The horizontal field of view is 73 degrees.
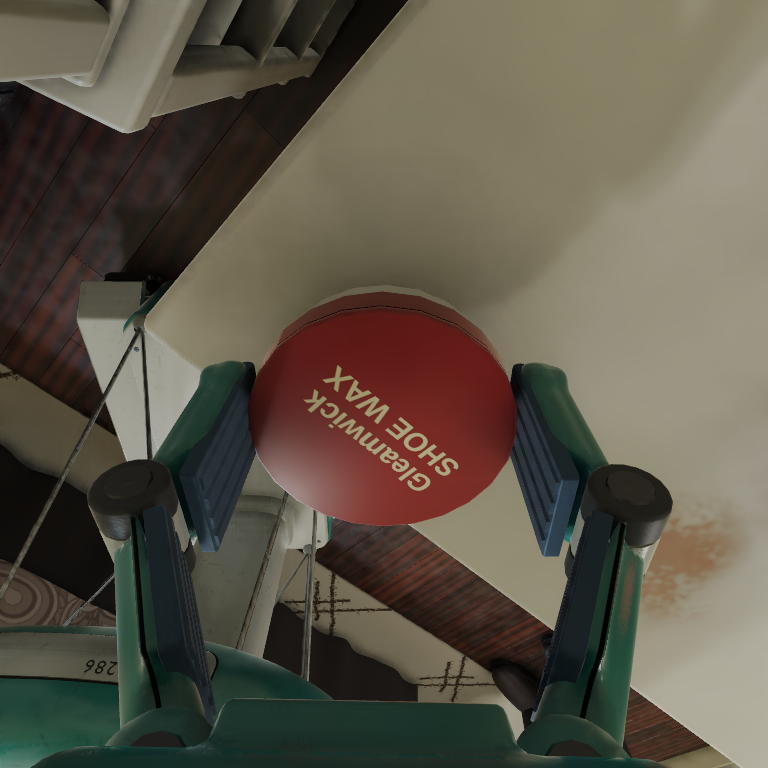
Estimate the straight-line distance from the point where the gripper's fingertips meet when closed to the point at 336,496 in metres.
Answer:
0.028

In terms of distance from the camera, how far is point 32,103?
81.8 cm

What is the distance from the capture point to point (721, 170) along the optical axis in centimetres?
14.5

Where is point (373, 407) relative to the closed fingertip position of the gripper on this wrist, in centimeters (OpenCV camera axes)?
(-0.2, -0.3, -0.7)

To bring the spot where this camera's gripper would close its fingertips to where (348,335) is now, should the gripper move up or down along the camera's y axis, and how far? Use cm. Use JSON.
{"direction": "up", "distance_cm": 2.0}

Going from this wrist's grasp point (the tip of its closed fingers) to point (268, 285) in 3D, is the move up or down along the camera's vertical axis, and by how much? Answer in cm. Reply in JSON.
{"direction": "up", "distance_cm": 4.1}

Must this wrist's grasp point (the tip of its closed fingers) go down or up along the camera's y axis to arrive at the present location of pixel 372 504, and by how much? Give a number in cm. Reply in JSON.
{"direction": "down", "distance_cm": 2.5}

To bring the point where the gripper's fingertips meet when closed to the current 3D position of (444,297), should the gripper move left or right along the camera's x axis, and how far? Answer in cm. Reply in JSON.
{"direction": "right", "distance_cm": 2.0}

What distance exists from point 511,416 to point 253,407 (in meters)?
0.065

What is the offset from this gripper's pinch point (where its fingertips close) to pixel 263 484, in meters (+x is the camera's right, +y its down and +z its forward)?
(-0.223, 0.177, 0.822)

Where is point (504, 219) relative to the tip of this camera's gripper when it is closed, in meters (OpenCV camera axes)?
(0.036, -0.058, 0.018)

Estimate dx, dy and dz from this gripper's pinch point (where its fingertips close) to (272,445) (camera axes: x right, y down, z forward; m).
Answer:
(-0.029, 0.007, 0.001)

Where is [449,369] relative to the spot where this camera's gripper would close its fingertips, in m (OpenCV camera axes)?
(0.016, -0.013, -0.013)

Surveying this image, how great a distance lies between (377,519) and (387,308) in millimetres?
67

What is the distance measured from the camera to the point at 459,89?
0.136 metres

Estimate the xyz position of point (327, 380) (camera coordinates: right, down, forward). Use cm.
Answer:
(-1.4, -0.1, 12.5)

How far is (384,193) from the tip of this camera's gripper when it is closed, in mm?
67

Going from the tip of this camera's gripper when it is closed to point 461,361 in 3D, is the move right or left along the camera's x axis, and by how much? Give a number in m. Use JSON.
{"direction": "right", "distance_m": 0.019}

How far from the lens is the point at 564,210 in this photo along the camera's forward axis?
15.2 cm

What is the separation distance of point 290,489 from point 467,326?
6.7cm
